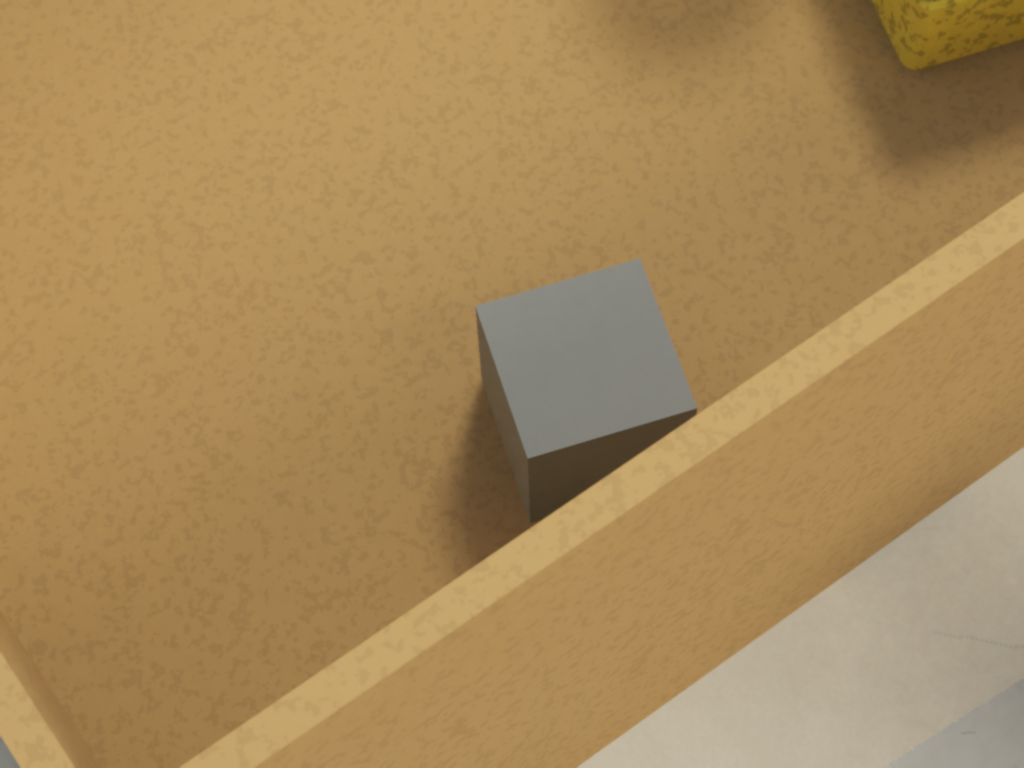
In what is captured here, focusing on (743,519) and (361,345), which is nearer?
(743,519)

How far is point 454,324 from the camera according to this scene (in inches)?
17.21

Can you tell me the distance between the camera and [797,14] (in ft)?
1.530

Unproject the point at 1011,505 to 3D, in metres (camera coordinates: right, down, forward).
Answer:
(0.098, 0.024, 0.421)

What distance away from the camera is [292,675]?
407 millimetres

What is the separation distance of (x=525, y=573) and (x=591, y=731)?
10.3cm

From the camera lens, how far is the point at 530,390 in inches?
15.55

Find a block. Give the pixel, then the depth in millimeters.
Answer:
(579, 380), 396 millimeters

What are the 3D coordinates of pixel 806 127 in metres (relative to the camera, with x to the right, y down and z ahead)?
(0.062, -0.054, 0.455)

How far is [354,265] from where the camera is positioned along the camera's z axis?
1.454ft

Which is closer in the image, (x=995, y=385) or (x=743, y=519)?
(x=743, y=519)

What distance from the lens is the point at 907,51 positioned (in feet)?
1.487

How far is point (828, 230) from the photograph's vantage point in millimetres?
444

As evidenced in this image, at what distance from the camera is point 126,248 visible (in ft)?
1.464

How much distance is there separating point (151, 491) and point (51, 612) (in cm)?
3.0

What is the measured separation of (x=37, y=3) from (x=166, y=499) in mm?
123

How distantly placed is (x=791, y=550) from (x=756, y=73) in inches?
5.11

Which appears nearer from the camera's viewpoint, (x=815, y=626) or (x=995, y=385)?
(x=995, y=385)
